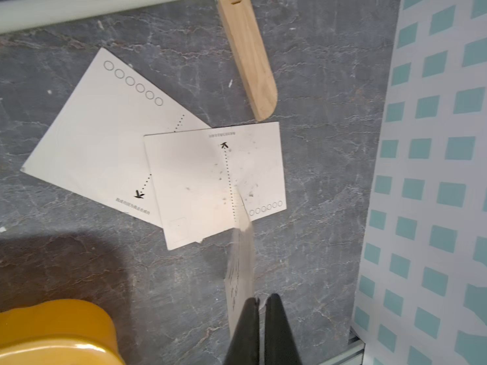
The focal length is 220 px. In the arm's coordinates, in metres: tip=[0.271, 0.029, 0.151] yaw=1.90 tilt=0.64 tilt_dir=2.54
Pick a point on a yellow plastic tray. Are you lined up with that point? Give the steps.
Yellow plastic tray: pixel (14, 349)
Where the gripper would land, going straight down: (187, 231)
Error right in the picture ~ -0.103 m
Error up in the picture ~ -0.032 m
Picture right, in the arm's axes = (cos(yaw), sin(yaw)) = (cos(1.90), sin(1.90)) = (-0.323, 0.946)
Picture up, in the arm's axes = (-sin(yaw), cos(yaw)) = (-0.946, -0.323)
Move = error right * picture right + error up * picture up = -0.103 * (-0.323, 0.946) + (-0.032) * (-0.946, -0.323) = (0.064, -0.087) m
Target = tip + move = (0.271, 0.029) + (0.064, -0.087) = (0.335, -0.058) m
Length of the move = sqrt(0.064**2 + (-0.087)**2) = 0.108 m
Lined up (within 0.02 m)? 0.108 >= 0.02, so no
